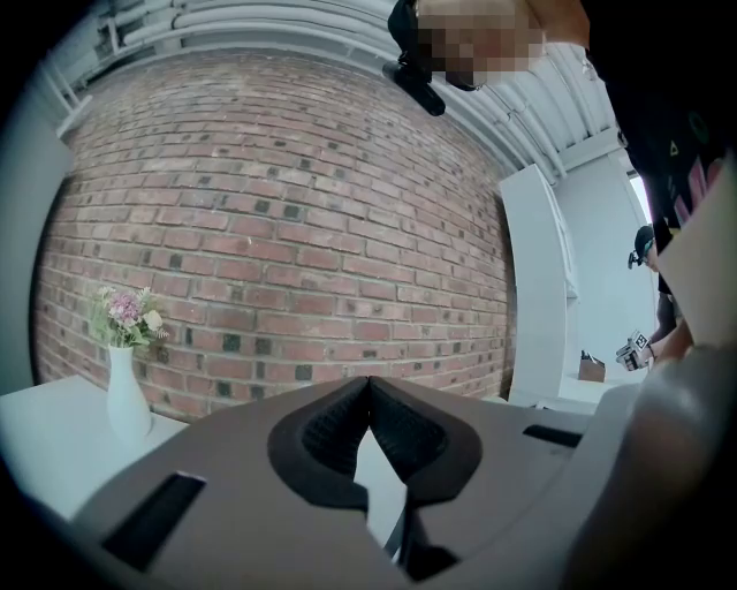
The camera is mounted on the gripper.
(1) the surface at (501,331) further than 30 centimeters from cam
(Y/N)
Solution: Y.
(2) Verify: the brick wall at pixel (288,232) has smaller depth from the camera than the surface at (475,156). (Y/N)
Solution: Y.
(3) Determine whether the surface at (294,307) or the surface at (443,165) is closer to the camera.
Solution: The closer one is the surface at (294,307).
